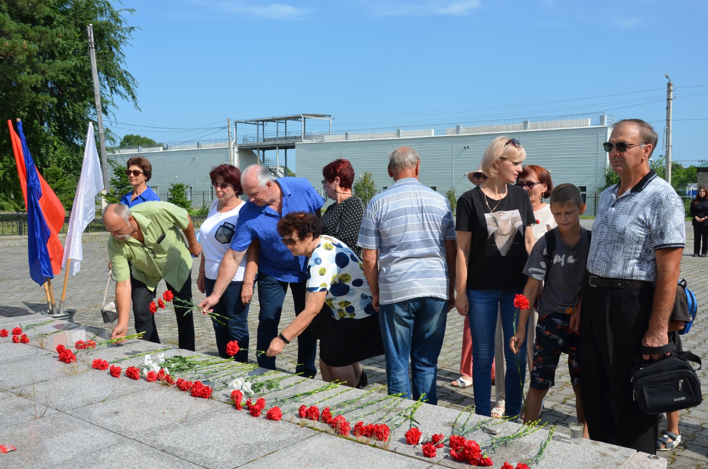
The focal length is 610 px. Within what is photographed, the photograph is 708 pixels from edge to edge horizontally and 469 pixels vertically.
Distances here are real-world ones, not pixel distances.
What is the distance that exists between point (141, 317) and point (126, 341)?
0.34 m

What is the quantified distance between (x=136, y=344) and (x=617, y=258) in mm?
3740

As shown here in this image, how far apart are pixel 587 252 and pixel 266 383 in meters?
2.08

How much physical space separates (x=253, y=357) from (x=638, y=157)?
4.28 meters

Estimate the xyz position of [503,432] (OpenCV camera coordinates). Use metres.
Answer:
(0.72, 0.95, 2.92)

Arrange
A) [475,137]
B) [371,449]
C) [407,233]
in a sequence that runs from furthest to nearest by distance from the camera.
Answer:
[475,137] > [407,233] > [371,449]

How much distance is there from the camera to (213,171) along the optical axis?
206 inches

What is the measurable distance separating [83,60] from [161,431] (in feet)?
88.8

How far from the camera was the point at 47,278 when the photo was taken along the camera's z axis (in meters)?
7.52

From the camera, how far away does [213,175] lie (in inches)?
205

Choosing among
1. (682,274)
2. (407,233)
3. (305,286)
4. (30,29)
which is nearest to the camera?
(407,233)

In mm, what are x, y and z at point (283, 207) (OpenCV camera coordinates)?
(-561, -212, 4835)

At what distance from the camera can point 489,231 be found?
3.85m

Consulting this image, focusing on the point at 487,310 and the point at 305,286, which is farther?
the point at 305,286

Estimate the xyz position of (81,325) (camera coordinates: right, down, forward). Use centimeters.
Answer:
(-261, 88, 581)

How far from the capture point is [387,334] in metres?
3.86

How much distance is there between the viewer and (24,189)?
754 cm

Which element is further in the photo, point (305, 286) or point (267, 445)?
point (305, 286)

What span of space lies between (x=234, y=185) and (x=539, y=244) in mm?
2707

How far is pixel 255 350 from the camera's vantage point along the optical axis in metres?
6.45

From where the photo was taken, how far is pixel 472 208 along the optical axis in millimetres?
3849

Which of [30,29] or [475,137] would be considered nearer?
[30,29]

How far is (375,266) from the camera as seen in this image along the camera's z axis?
3898 millimetres
